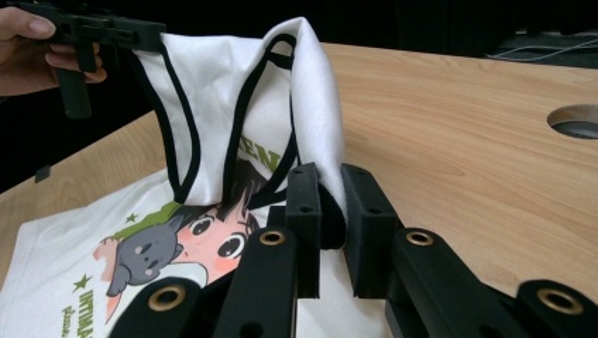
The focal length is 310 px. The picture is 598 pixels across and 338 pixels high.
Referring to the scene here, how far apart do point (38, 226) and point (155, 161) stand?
14.2 cm

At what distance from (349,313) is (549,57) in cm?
197.2

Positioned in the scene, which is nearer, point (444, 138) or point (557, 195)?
point (557, 195)

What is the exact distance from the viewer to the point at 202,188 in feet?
0.889

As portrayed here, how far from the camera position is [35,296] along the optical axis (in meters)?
0.272

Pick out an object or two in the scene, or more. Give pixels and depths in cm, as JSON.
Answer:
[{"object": "grey cat", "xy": [144, 257], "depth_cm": 26.9}]

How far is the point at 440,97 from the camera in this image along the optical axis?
0.329 metres

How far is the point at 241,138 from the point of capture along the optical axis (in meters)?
0.248

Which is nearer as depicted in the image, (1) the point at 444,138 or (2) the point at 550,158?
(2) the point at 550,158

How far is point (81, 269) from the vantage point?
0.922ft

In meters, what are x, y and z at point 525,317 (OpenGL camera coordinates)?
(0.040, -0.026, -0.053)

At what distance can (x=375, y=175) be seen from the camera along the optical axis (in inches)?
10.52

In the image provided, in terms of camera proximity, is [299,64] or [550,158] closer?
[299,64]

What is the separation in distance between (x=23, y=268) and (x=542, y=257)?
444 millimetres

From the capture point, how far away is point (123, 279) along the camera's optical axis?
0.839ft

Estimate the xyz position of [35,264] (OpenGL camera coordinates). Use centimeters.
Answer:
(-26.5, -9.7, -30.7)

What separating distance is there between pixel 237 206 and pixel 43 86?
260mm

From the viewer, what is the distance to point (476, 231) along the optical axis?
7.88 inches
